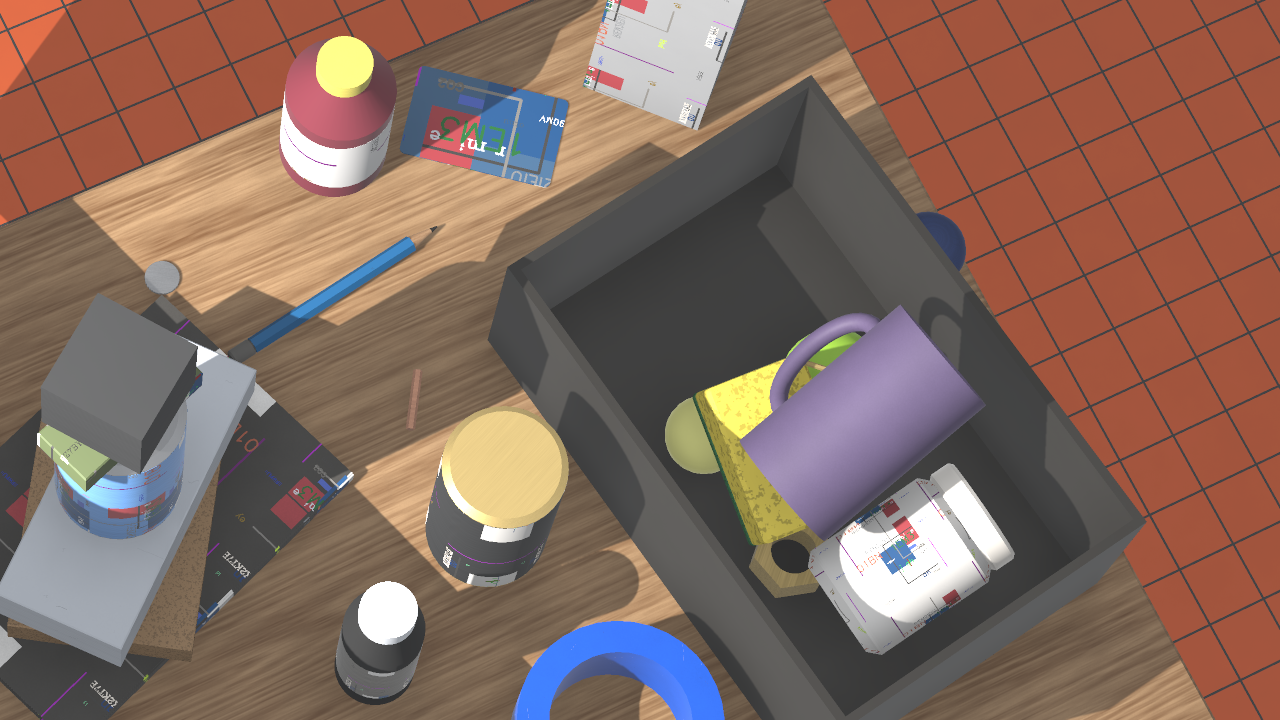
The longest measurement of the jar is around 0.09 m.
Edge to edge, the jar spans 0.07 m.
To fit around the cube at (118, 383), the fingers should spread 0.06 m.
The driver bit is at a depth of 2.40 m.
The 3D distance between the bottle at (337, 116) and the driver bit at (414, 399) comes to 0.17 m.
